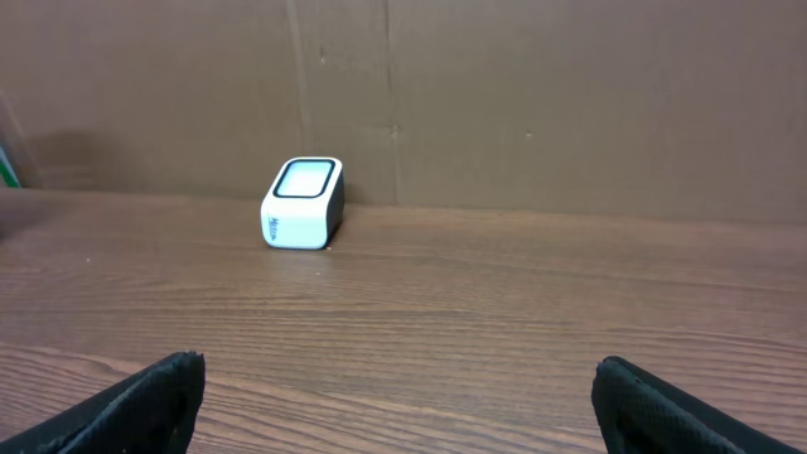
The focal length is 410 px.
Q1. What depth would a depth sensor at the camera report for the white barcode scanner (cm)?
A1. 51.6 cm

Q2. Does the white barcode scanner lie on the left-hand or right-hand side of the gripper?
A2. left

